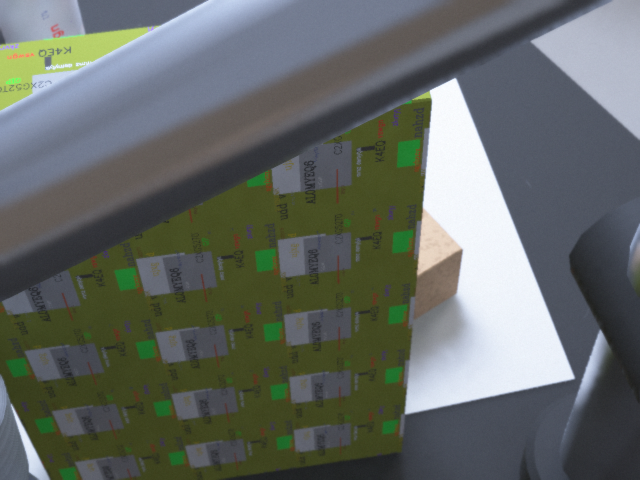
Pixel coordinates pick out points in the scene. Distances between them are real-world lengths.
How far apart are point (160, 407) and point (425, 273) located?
0.18m

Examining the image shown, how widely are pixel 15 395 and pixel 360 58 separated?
1.018 ft

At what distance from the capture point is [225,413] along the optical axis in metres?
0.58

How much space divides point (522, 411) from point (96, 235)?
40.4 centimetres

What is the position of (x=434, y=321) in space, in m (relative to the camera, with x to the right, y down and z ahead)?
(0.069, 0.049, 0.695)

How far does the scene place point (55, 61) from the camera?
1.389 ft

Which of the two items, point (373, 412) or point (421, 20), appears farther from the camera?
point (373, 412)

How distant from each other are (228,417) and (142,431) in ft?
0.14

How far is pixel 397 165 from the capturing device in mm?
437

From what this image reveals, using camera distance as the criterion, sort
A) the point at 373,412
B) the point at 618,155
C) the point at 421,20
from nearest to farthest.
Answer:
the point at 421,20 < the point at 373,412 < the point at 618,155

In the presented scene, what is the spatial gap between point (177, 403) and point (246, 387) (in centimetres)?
3.5

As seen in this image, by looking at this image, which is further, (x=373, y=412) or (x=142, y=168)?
(x=373, y=412)

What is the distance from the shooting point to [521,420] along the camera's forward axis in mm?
657

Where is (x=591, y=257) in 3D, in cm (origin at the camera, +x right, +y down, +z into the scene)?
(11.3, 0.7, 47.9)

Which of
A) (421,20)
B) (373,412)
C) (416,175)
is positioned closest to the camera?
(421,20)

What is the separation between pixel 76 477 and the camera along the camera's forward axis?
2.000 feet

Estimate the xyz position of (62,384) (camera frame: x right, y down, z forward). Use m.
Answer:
(-0.118, 0.066, 0.530)

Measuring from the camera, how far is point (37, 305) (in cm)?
47.6

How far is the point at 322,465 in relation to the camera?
0.64 meters

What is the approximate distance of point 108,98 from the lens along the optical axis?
0.30 meters

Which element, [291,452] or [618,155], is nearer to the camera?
[291,452]

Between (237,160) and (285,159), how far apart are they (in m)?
0.01

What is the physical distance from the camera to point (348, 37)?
285 millimetres
